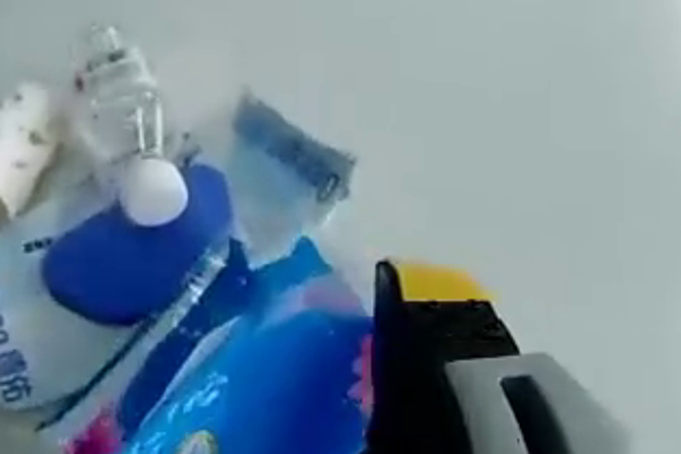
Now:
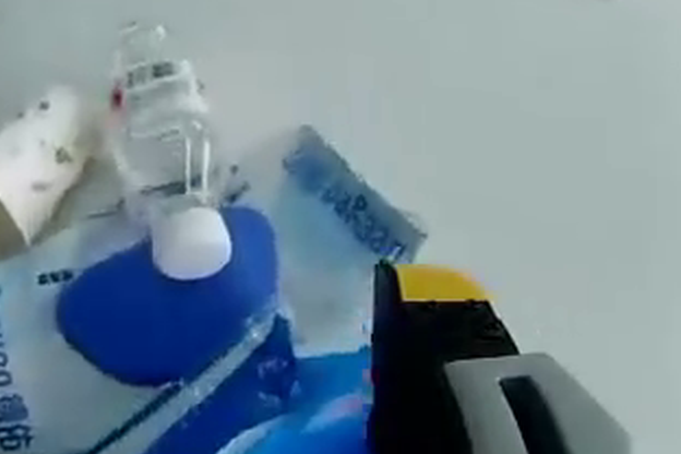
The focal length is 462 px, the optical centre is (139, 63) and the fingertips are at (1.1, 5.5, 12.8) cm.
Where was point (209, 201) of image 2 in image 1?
[164, 155]
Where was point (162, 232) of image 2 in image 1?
[127, 186]
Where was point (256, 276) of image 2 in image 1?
[211, 214]
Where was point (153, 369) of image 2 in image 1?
[131, 309]
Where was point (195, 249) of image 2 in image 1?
[155, 197]
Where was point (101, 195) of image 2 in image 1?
[73, 174]
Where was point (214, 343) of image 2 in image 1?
[182, 275]
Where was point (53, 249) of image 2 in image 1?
[35, 221]
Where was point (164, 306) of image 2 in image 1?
[136, 252]
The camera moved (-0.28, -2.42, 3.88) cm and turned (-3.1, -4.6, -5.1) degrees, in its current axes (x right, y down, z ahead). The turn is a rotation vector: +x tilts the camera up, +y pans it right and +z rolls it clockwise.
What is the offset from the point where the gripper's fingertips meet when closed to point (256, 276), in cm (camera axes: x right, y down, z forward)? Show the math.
Match in image 1: (211, 214)
Lens distortion: too large to triangulate
Depth ≈ 18.3 cm
Right of the camera ≈ 5.1 cm
Down from the camera ≈ 9.4 cm
Offset = (right, down, depth) − fingertips = (5.1, 9.4, 18.3) − (1.1, 5.5, 12.8) = (4.0, 3.9, 5.5) cm
Would the fingertips close on that exact spot? no
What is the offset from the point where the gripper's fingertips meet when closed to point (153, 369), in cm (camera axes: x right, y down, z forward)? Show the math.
Match in image 1: (131, 309)
Lens distortion: too large to triangulate
Depth ≈ 16.3 cm
Right of the camera ≈ 0.6 cm
Down from the camera ≈ 12.9 cm
Offset = (right, down, depth) − fingertips = (0.6, 12.9, 16.3) − (1.1, 5.5, 12.8) = (-0.5, 7.4, 3.5) cm
Would the fingertips close on that exact spot? no
